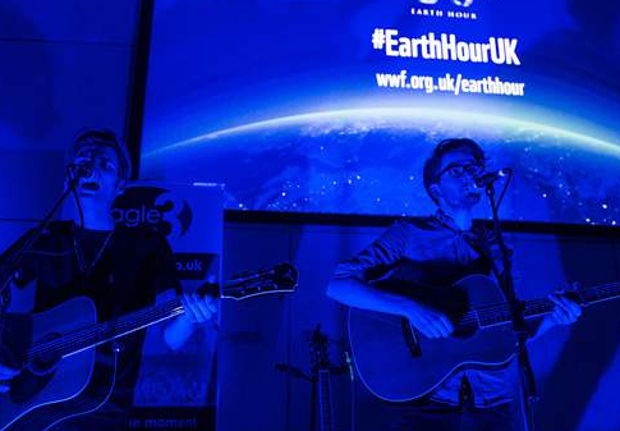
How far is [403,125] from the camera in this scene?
4097 millimetres

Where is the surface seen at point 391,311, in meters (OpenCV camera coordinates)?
(0.32, 0.37, 2.77)

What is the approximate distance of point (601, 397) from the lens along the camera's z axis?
3.82 metres

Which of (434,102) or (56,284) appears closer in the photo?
(56,284)

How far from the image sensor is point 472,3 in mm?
4450

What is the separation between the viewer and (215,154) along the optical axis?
13.1 ft

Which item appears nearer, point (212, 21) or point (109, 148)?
point (109, 148)

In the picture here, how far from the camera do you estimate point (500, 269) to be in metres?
3.21

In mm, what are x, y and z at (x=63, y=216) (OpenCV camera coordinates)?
(-1236, 6, 3611)

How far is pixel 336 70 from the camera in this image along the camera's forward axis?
417 cm

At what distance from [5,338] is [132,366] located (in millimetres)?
463

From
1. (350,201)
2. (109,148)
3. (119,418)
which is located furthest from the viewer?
(350,201)

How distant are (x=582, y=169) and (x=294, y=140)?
5.46 feet

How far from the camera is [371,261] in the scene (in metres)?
2.95

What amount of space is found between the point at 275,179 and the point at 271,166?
0.08 metres

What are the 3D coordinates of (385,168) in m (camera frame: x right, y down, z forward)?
(0.42, -0.26, 4.01)

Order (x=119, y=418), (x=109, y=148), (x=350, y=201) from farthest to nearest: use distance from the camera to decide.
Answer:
(x=350, y=201), (x=109, y=148), (x=119, y=418)

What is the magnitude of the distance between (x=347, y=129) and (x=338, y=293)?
56.2 inches

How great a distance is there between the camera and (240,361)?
369cm

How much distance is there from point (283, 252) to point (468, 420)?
5.18ft

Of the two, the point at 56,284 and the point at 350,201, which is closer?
the point at 56,284

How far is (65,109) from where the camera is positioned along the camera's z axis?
4.08m

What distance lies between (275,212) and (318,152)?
44 centimetres
